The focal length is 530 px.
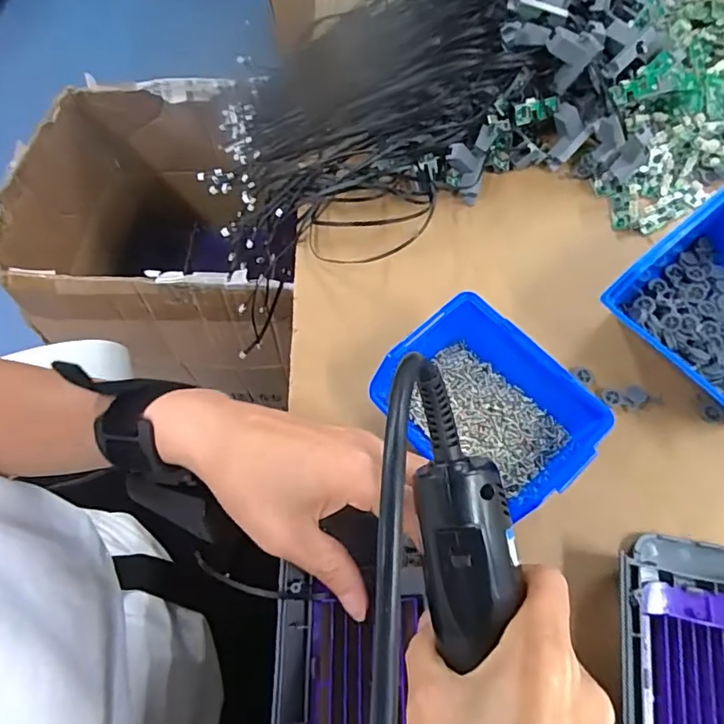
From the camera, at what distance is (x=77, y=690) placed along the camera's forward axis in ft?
0.90

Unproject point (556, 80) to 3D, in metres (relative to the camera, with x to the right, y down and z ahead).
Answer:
(0.142, -0.205, 0.377)

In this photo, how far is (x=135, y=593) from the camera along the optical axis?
1.303 ft

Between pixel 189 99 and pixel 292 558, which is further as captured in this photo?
pixel 189 99

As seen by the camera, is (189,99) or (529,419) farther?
(189,99)

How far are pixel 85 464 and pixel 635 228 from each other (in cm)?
39.4

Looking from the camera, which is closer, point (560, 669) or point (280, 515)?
point (560, 669)

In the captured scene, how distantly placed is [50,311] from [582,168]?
64.1 cm

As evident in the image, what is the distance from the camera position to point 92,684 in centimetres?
28.7

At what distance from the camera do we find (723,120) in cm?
41.7

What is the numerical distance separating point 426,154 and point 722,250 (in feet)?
0.70

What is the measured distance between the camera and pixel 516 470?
0.963 ft

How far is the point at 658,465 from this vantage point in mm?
315

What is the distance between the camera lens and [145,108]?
81.3cm

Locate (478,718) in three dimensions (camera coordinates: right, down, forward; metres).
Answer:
(0.039, 0.120, 0.184)

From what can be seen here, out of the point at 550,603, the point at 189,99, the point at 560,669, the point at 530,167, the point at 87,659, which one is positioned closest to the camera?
the point at 560,669

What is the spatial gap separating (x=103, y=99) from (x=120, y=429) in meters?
0.74

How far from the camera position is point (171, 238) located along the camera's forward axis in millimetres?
1012

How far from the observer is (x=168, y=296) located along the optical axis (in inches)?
25.81

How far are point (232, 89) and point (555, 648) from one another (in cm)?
81.1

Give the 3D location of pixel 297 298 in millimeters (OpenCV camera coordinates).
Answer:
(-44, -44, 364)

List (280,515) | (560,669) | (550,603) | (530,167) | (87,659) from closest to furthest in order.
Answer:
1. (560,669)
2. (550,603)
3. (280,515)
4. (87,659)
5. (530,167)

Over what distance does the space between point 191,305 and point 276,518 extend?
1.567 feet
